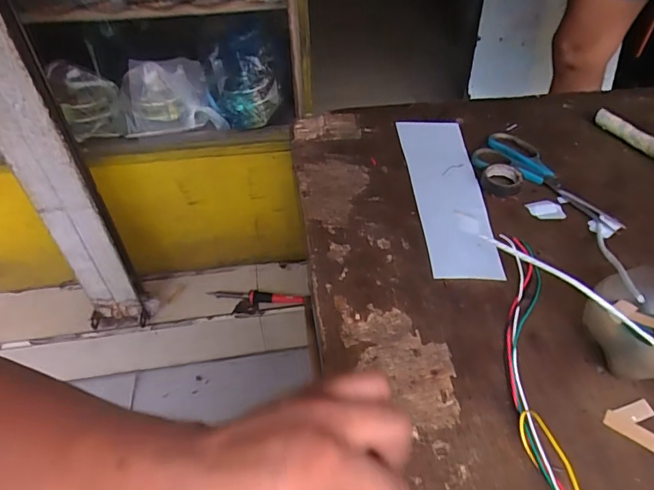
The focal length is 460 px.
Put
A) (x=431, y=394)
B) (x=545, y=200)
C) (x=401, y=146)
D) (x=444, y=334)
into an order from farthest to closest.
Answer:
1. (x=401, y=146)
2. (x=545, y=200)
3. (x=444, y=334)
4. (x=431, y=394)

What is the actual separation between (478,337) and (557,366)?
6.8cm

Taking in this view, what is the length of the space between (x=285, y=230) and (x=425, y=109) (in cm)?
47.3

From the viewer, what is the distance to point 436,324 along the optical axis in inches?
15.98

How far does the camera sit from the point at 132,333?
1028mm

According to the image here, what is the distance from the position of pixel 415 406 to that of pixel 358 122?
411mm

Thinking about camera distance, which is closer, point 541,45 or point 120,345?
point 120,345

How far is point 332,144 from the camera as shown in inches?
24.43

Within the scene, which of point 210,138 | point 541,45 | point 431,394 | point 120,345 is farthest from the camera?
point 541,45

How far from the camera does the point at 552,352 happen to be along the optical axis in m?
0.390

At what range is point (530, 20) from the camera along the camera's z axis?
48.37 inches

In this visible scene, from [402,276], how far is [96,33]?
5.379ft

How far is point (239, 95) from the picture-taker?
0.867m

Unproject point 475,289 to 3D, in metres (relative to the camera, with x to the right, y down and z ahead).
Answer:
(0.142, 0.043, 0.435)

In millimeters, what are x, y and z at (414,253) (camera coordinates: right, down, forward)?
(91, 9, 474)

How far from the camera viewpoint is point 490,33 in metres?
1.244

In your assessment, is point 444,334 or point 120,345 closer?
point 444,334

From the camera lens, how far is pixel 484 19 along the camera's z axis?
4.021 ft

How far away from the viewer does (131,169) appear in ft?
2.966

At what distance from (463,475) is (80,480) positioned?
242 millimetres

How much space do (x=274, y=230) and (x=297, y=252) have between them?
0.092 meters

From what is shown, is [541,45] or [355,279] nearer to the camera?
[355,279]

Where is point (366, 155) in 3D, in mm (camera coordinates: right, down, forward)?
(52, -116, 602)
